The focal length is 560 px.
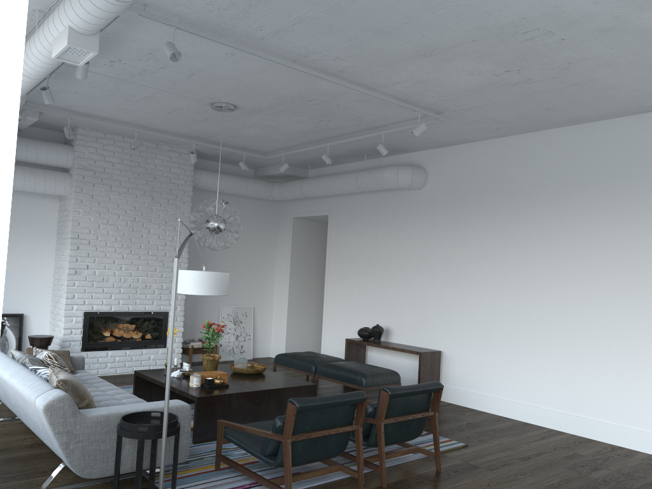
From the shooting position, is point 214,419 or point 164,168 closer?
point 214,419

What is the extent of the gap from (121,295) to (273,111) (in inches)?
134

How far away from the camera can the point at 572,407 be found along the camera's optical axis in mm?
5806

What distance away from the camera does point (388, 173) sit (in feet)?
24.5

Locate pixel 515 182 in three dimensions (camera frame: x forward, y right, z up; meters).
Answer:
(6.50, 2.18, 0.71)

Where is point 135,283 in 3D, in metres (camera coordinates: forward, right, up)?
(7.73, -2.61, -0.54)

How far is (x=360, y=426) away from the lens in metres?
3.95

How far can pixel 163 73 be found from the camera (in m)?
5.10

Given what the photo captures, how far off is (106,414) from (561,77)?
4.29 metres

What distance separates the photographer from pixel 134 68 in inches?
197

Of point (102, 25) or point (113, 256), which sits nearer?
point (102, 25)

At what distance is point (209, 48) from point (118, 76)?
1.27 meters

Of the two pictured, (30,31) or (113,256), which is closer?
(30,31)

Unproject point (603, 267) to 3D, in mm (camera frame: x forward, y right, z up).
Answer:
(5670, 2791, -227)

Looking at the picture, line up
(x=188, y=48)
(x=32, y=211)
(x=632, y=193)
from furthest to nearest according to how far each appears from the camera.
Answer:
(x=32, y=211)
(x=632, y=193)
(x=188, y=48)

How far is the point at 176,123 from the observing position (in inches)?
271

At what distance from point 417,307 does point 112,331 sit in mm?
4069

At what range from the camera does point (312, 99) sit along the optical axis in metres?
5.63

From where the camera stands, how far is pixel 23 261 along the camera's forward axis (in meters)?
7.37

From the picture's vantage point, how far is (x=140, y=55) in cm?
468

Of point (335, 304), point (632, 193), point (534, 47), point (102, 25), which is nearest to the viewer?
point (102, 25)

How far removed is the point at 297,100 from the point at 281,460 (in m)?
3.50

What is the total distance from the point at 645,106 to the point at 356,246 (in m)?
4.25
